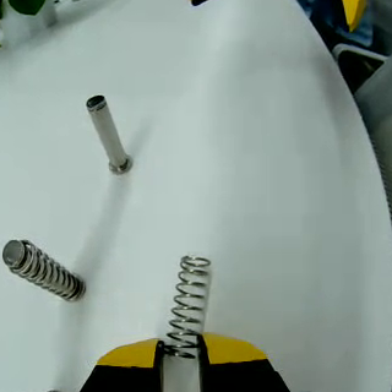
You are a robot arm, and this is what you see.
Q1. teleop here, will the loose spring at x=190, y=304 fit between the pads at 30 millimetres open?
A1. Yep.

